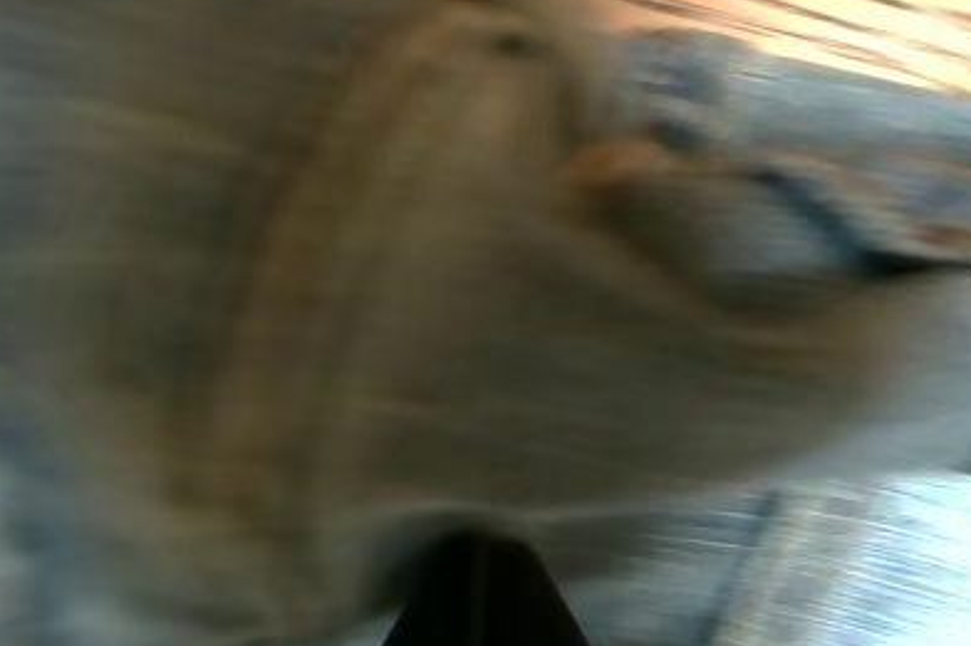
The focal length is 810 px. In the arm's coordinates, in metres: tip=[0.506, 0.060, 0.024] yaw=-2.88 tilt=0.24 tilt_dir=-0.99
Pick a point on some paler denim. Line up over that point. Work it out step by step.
Paler denim: pixel (261, 273)
Spot straight below the gripper: (500, 481)
Offset right in the picture ≈ -0.035 m
Offset up in the picture ≈ 0.030 m
Picture right, in the arm's axes = (cos(yaw), sin(yaw)) = (cos(-2.88), sin(-2.88)) = (-0.966, -0.259)
Picture up, in the arm's axes = (-sin(yaw), cos(yaw)) = (0.259, -0.966)
Move = offset right × picture right + offset up × picture up = -0.035 × (-0.966, -0.259) + 0.030 × (0.259, -0.966) = (0.042, -0.020) m
Goal = tip + move = (0.506, 0.060) + (0.042, -0.020) = (0.548, 0.040) m
Length of the move = √(0.042² + (-0.020)²) = 0.047 m
Lined up before the move (within 0.02 m)? 0.047 ≥ 0.02, so no
